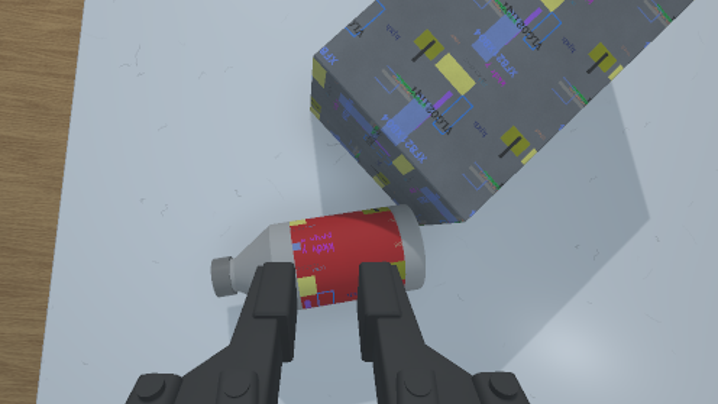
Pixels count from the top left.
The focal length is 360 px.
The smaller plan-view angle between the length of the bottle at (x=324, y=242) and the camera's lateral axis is 9 deg.
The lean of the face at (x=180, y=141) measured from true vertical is 90 deg.
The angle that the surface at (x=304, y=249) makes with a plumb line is 69 deg.
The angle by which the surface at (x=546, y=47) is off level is 0 deg.
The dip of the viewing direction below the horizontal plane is 80 deg.
